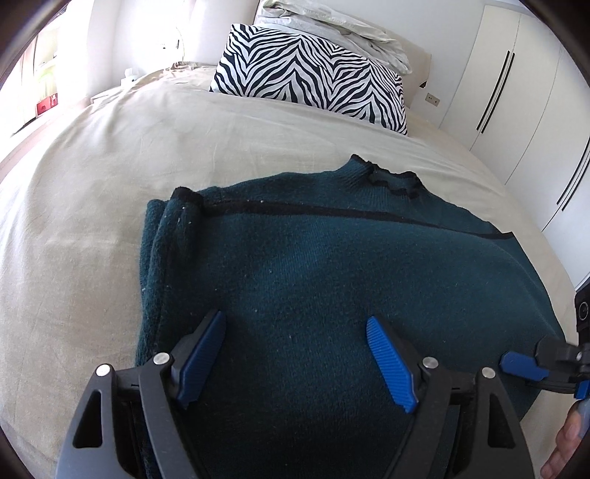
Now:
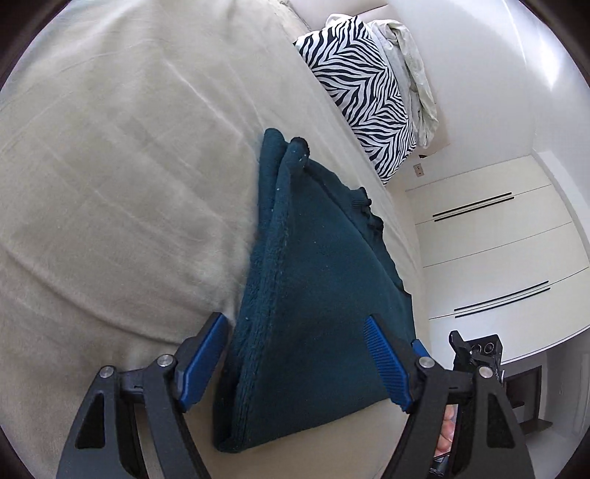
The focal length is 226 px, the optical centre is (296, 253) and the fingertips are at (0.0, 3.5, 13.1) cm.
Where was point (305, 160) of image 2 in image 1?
[191, 210]
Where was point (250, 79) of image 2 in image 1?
[132, 168]
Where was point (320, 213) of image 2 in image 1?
[262, 252]
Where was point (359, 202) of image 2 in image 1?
[355, 177]
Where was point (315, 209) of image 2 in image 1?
[249, 255]
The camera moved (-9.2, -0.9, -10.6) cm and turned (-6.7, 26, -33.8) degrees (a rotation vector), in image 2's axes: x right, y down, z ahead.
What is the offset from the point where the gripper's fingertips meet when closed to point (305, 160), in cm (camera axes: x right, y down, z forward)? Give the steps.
Same point in image 1: (191, 210)
Lens distortion: small
With the camera's turn undone = (191, 210) rotated by (6.7, -26, 33.8) degrees = (96, 48)
Disparity in x = 96 - 305 = -209 px
Pixels from centre = 96 - 296 = -200 px
Depth = (focal length * move right - pixels from centre * move ahead) / disparity = (226 * (-9.2) - (-200) * (-10.6)) / (-209) = (-2079.2 - 2120) / (-209) = -4199.2 / (-209) = 20.1 cm
Right of the camera ≈ 0.9 cm
Down from the camera ≈ -8.8 cm
Offset = (right, down, depth) - fingertips = (0.9, -8.8, 20.1) - (0.0, 3.5, 13.1) = (0.9, -12.3, 7.0) cm
Between the fingers? no
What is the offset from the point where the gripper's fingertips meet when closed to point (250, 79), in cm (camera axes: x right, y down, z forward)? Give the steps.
Same point in image 1: (132, 168)
Lens distortion: too large to triangulate
Estimated depth ≈ 18.9 cm
Right of the camera ≈ -5.0 cm
Down from the camera ≈ -19.0 cm
Offset = (right, down, depth) - fingertips = (-5.0, -19.0, 18.9) - (0.0, 3.5, 13.1) = (-5.0, -22.5, 5.8) cm
Between the fingers? no
